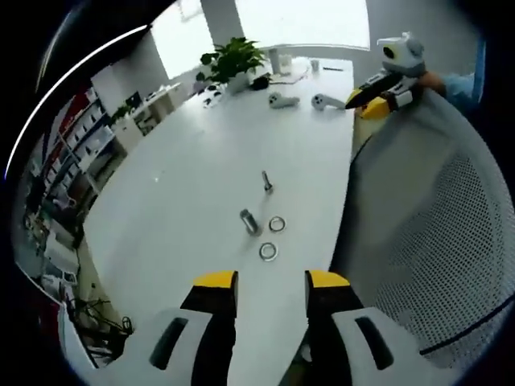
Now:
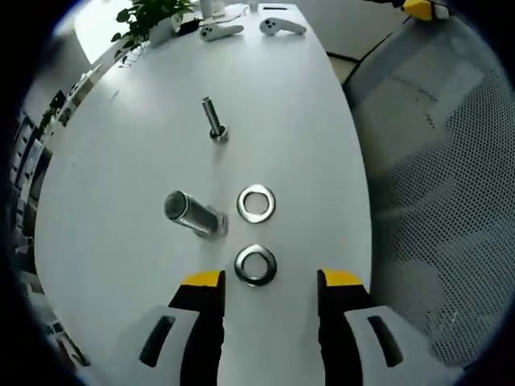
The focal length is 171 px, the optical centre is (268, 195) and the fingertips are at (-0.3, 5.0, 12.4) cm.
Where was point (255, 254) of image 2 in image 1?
[270, 246]
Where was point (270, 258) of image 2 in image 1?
[277, 249]
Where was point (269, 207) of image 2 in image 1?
[284, 227]
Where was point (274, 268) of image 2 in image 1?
[276, 254]
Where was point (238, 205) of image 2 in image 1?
[270, 222]
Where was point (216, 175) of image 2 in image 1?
[261, 207]
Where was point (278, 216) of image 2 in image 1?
[288, 231]
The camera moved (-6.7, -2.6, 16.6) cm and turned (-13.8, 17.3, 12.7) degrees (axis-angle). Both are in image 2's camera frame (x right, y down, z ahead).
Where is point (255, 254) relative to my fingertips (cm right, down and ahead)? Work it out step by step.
Match in image 1: (270, 246)
Lens distortion: small
With the camera's turn undone = (270, 246) rotated by (13.8, -17.3, -12.7) degrees = (225, 208)
Shift in y = 208 - 254 = -46 px
Pixels from centre = 208 - 195 = 13 px
Depth = (focal length × move down - pixels from centre × move ahead) / shift = (171 × (-2.6) - 13 × 16.6) / (-46) = (-444.6 - 215.8) / (-46) = -660.4 / (-46) = 14.4 cm
Right of the camera ≈ -1.2 cm
Down from the camera ≈ 5.2 cm
From the fingertips = (right, down, depth) - fingertips = (-1.2, 5.2, 14.4) - (-0.3, 5.0, 12.4) = (-0.9, 0.2, 2.0) cm
Is that point where the fingertips would close? no
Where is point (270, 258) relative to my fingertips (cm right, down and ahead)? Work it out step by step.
Match in image 1: (277, 249)
Lens distortion: small
With the camera's turn undone = (277, 249) rotated by (13.8, -17.3, -12.7) degrees = (232, 209)
Shift in y = 209 - 258 = -49 px
Pixels from centre = 209 - 195 = 14 px
Depth = (focal length × move down - pixels from centre × move ahead) / shift = (171 × (-2.6) - 14 × 16.6) / (-49) = (-444.6 - 232.4) / (-49) = -677 / (-49) = 13.8 cm
Right of the camera ≈ 0.2 cm
Down from the camera ≈ 5.3 cm
From the fingertips = (right, down, depth) - fingertips = (0.2, 5.3, 13.8) - (-0.3, 5.0, 12.4) = (0.5, 0.3, 1.4) cm
Is that point where the fingertips would close? maybe
